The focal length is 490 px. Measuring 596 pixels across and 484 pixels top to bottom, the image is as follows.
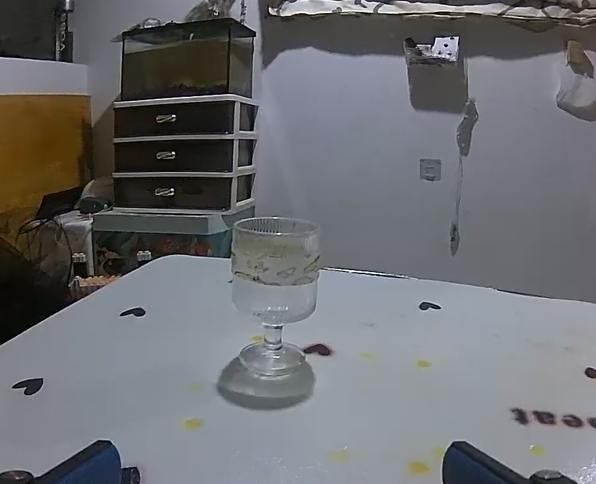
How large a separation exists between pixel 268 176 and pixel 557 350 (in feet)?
3.10

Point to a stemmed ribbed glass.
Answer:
(277, 299)

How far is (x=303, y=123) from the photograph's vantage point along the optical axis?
1232 millimetres

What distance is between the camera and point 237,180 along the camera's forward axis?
3.685 feet

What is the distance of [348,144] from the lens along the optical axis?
121.9 cm

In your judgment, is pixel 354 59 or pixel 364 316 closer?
pixel 364 316

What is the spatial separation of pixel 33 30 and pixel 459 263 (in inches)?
52.34

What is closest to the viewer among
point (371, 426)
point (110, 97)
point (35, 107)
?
point (371, 426)

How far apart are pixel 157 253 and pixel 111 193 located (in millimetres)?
253

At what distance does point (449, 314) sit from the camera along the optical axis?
0.54 m

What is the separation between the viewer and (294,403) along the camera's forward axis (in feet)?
1.13

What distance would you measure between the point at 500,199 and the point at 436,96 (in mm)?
297

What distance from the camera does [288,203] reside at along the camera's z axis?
4.219ft

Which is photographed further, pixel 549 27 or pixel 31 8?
pixel 31 8

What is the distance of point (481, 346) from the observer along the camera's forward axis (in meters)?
0.45

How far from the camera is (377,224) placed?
4.070ft

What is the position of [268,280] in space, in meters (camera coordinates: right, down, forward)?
(-0.022, 0.029, 0.362)

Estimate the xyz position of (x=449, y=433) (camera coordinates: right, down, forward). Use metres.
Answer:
(0.107, 0.129, 0.309)
